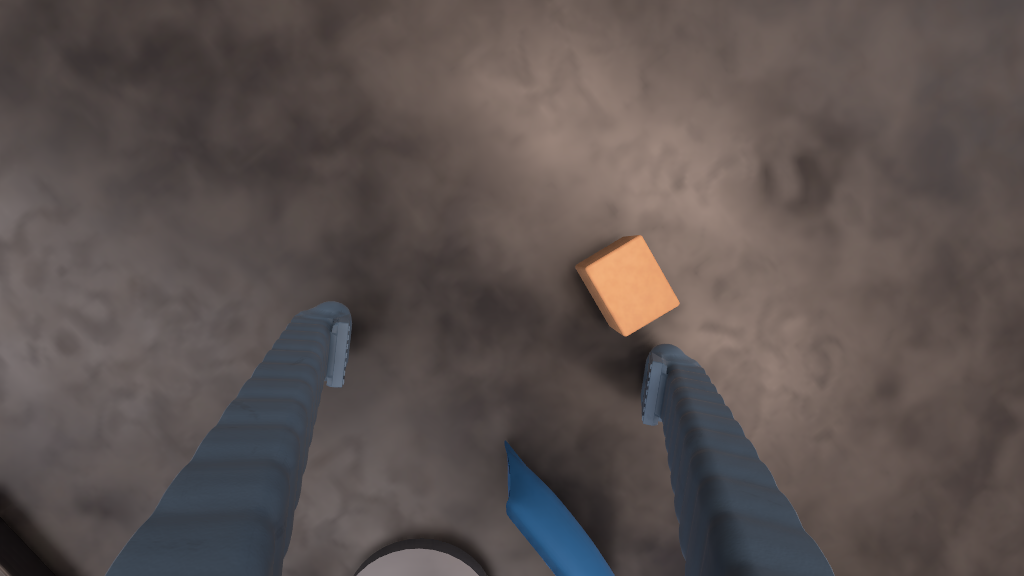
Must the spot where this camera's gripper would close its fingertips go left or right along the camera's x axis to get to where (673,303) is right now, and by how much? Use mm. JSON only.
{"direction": "right", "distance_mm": 107}

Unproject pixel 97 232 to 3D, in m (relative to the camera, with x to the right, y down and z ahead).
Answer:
(-0.274, -0.037, 0.297)

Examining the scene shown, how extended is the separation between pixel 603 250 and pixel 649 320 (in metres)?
0.055

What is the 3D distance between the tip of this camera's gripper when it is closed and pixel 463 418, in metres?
0.054

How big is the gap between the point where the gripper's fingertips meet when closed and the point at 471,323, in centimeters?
3.1

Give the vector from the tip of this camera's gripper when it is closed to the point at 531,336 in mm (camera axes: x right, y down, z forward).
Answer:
(22, -13, 12)

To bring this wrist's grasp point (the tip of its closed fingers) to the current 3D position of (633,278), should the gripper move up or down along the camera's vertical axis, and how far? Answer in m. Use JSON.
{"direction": "up", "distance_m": 0.052}

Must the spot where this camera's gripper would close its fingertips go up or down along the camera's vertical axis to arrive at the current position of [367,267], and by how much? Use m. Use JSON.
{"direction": "up", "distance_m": 0.060}

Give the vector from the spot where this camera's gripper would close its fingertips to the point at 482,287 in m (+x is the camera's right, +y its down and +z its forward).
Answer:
(-0.011, -0.047, 0.008)

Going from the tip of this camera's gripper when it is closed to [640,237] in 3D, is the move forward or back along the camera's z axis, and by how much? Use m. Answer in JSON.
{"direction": "back", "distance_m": 0.030}

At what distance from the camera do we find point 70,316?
30.1 centimetres

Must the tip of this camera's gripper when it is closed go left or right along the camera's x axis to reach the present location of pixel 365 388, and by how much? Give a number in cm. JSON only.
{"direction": "left", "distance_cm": 9.2}

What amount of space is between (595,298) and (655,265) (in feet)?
0.151

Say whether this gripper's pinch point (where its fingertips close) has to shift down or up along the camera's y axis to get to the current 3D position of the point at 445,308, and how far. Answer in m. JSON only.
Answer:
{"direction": "up", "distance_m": 0.032}

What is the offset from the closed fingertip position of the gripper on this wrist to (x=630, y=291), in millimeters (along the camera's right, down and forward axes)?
(80, -44, -28)

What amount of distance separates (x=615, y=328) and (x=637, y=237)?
60 millimetres

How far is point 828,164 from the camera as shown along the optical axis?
30.7cm

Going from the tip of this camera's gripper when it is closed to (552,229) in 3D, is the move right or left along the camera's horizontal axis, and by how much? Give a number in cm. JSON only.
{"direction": "right", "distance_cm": 3.6}

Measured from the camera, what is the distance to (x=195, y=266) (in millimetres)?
301

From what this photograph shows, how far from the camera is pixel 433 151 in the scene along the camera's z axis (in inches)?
11.76
